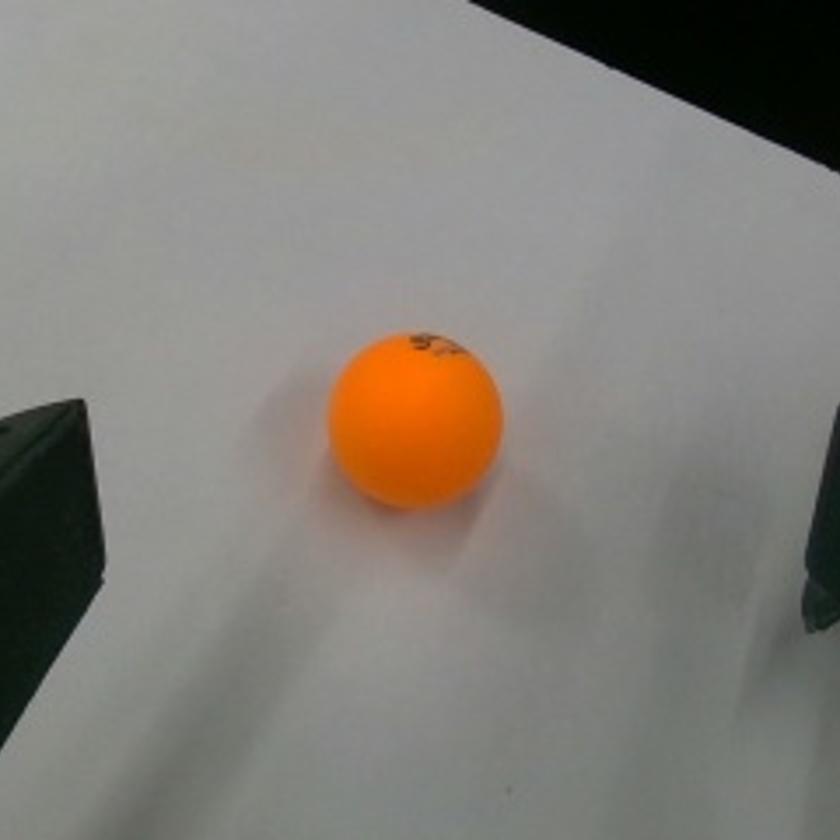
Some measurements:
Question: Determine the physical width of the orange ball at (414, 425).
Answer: 0.039 meters

